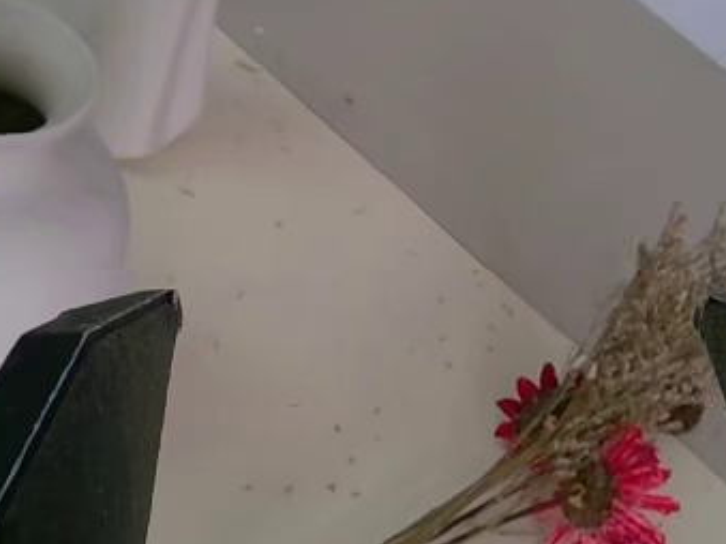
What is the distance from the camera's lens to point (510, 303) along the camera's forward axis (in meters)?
0.43

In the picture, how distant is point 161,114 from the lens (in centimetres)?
35.3

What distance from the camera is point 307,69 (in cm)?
48.1

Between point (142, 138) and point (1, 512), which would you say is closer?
point (1, 512)

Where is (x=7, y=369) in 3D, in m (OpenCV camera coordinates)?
(-0.030, 0.008, 0.072)

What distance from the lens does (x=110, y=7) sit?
31.2 centimetres

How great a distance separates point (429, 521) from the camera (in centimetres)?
29.9

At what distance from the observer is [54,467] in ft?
0.22

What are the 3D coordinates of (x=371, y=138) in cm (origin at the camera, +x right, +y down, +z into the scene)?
(0.5, -7.5, 46.9)

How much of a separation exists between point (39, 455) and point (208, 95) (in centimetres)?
38.6

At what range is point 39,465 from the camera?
0.07 meters

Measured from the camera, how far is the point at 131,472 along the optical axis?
87 millimetres

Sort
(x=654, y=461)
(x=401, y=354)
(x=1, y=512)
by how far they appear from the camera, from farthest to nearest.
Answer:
(x=401, y=354) > (x=654, y=461) > (x=1, y=512)

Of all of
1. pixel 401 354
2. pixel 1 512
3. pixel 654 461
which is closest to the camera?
pixel 1 512

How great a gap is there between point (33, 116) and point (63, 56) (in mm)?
17

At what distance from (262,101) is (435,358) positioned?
0.17 metres

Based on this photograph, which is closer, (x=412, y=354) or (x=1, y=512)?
(x=1, y=512)

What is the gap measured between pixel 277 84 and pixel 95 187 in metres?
0.28

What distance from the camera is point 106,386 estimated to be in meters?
0.08

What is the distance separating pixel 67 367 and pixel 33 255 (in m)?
0.12

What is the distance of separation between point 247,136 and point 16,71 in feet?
0.76

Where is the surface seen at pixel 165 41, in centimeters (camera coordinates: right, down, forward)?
(-7.6, -9.0, 32.6)
